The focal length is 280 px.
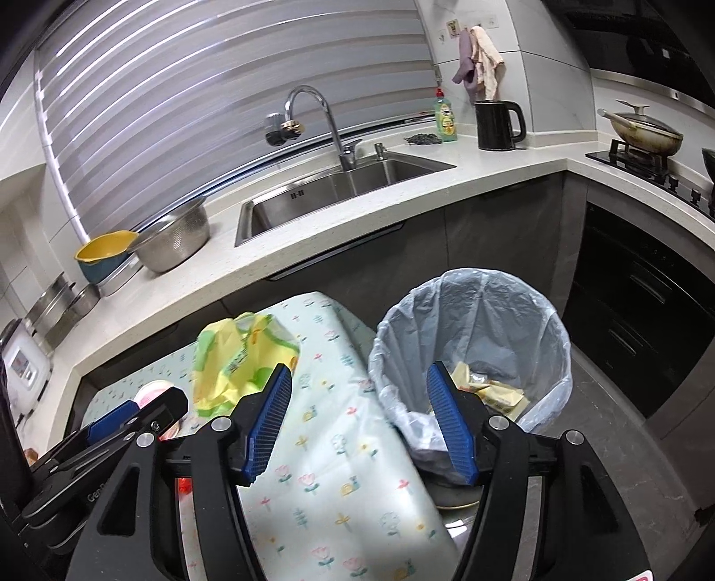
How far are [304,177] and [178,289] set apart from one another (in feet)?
2.055

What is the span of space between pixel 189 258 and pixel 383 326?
1.806ft

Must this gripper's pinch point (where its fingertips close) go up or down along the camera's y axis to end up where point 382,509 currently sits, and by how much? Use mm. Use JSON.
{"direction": "down", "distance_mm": 143}

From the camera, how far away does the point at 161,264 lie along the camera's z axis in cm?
57.5

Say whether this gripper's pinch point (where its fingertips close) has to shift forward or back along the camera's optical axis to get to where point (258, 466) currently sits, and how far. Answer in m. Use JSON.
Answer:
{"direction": "back", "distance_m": 0.057}

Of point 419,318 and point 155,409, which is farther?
point 419,318

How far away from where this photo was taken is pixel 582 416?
724mm

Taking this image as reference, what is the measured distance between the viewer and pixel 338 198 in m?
0.938

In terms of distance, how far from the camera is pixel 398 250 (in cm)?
58.0

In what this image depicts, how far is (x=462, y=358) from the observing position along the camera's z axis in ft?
1.558

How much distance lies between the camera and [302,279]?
535 millimetres

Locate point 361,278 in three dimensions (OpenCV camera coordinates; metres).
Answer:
(0.005, -0.047, 0.586)

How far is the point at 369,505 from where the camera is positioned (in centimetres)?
19.3

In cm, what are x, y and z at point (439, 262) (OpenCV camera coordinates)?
(19.1, -9.1, 64.0)

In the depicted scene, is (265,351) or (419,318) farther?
(419,318)

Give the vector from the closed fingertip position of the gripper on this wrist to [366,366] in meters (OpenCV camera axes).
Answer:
(0.008, 0.045, 0.209)

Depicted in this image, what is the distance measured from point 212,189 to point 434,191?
31.82 inches

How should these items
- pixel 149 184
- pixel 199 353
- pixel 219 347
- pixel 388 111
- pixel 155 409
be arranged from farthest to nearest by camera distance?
1. pixel 388 111
2. pixel 149 184
3. pixel 219 347
4. pixel 199 353
5. pixel 155 409

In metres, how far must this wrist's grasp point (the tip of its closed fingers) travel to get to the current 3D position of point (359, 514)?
0.160

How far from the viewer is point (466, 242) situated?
635 millimetres

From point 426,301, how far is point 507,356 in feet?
0.601

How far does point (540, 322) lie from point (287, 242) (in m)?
0.437

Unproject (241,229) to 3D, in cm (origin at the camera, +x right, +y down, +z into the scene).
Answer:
(-29.5, -17.9, 63.9)

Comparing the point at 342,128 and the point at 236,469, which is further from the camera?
the point at 342,128

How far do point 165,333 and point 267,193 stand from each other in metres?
0.613

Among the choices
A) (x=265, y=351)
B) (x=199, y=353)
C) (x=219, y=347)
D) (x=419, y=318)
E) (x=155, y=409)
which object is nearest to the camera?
(x=155, y=409)

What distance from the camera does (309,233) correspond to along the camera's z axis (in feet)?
1.634
